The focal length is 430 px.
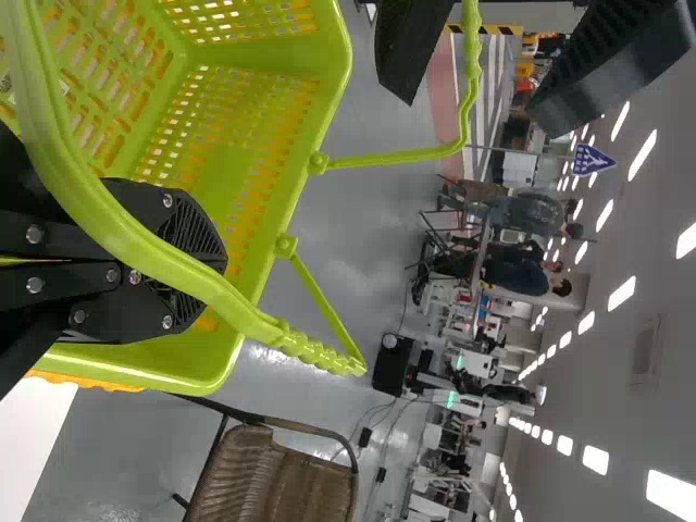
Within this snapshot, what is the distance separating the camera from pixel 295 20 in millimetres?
394

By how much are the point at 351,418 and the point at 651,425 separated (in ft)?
9.587

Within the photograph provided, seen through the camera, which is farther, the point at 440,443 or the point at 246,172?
the point at 440,443

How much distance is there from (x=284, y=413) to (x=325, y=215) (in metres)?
1.230

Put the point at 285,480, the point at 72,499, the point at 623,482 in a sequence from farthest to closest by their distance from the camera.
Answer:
the point at 623,482 → the point at 285,480 → the point at 72,499

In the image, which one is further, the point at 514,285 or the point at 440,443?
the point at 440,443

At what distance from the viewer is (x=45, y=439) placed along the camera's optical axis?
43.5 centimetres

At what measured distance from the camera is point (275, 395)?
244.4 centimetres

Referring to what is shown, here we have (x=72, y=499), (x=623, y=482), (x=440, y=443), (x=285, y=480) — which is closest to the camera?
(x=72, y=499)

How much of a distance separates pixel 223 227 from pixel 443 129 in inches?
199.45

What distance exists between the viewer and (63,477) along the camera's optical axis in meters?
1.286

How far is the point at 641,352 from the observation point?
472.6cm

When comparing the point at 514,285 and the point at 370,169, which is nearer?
the point at 370,169

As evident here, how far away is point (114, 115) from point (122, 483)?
5.086 feet

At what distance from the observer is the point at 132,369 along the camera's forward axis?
0.875 feet

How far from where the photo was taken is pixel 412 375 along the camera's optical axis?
439.4 centimetres

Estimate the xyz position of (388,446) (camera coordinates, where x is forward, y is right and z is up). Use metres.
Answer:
(5.714, 0.481, -2.520)

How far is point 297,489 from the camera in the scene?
158.5cm

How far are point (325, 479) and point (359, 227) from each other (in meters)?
1.903

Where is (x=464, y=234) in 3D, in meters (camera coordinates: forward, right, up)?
(5.860, 1.530, 0.331)

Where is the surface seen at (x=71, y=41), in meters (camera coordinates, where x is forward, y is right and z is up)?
(0.360, -0.239, 0.184)

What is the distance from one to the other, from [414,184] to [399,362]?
1.802 m

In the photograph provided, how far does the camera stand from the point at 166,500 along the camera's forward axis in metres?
1.737
